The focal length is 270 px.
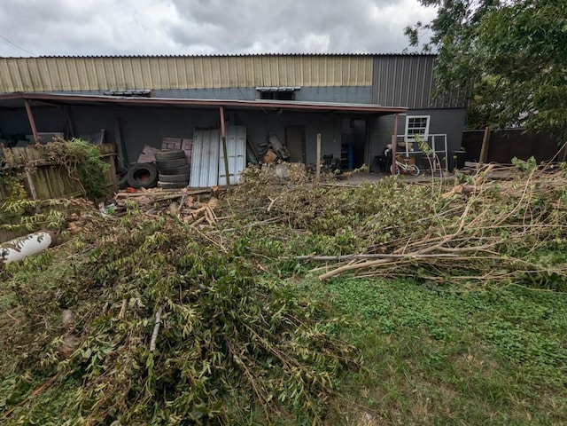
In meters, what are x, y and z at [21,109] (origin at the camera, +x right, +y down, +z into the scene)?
(-9.05, -3.57, 9.39)

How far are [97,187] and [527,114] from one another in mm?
11705

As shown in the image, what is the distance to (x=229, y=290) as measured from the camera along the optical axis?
210 cm

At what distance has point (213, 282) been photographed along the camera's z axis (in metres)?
2.21

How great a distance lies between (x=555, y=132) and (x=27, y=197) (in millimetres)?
13439

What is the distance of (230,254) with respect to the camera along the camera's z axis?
2.57 metres

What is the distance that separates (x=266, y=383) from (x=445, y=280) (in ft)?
7.78

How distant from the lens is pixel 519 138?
9586 mm

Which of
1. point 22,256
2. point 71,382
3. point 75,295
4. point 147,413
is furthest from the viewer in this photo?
point 22,256

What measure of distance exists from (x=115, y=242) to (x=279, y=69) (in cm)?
984

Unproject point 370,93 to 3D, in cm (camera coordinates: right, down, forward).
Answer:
(351, -480, 1093)

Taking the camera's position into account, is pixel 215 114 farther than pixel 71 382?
Yes

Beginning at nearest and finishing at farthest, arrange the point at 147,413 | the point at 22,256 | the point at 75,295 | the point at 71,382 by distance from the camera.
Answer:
the point at 147,413
the point at 71,382
the point at 75,295
the point at 22,256

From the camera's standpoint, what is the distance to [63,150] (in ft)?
17.5

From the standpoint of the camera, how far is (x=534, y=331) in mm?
2350

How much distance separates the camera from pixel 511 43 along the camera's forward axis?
230 inches

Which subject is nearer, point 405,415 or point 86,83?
point 405,415

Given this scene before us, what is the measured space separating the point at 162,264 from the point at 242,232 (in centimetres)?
195

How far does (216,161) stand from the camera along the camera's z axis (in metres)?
8.38

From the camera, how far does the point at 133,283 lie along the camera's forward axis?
7.27ft

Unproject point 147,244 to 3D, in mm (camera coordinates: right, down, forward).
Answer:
(-1184, 274, 2363)

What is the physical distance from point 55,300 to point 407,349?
302cm

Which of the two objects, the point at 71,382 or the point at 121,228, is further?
the point at 121,228
